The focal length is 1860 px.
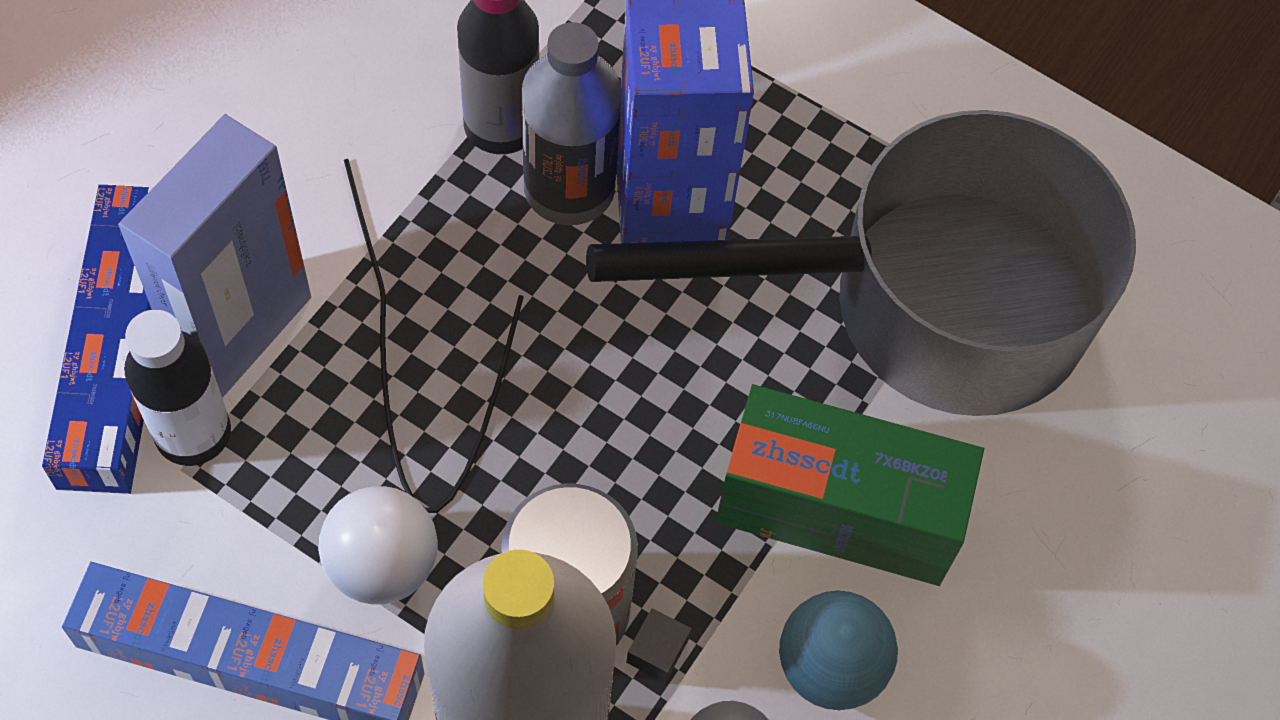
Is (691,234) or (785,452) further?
(691,234)

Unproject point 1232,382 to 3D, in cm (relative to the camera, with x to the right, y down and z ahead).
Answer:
(38.1, 1.4, 119.4)

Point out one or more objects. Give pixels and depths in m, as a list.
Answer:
- bottle (520, 642): 0.799 m

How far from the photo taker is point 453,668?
827 mm

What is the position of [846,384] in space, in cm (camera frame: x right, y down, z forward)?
(13.1, 1.6, 118.0)

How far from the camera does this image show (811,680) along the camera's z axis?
104.0 cm

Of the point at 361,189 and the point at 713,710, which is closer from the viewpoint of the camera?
the point at 713,710

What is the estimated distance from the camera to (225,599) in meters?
1.06

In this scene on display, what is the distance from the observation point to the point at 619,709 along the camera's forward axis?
3.537ft

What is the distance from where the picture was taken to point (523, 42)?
115.0 centimetres

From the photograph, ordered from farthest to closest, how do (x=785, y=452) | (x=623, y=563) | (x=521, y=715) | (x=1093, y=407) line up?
(x=1093, y=407)
(x=785, y=452)
(x=623, y=563)
(x=521, y=715)

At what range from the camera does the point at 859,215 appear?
1.12 m

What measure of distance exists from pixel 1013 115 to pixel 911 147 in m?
0.07

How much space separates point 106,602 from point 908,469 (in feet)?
1.52

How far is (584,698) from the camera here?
2.742 ft

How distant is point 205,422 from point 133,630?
0.13m

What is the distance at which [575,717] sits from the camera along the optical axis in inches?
32.96

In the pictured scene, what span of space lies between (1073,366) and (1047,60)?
139.4 centimetres
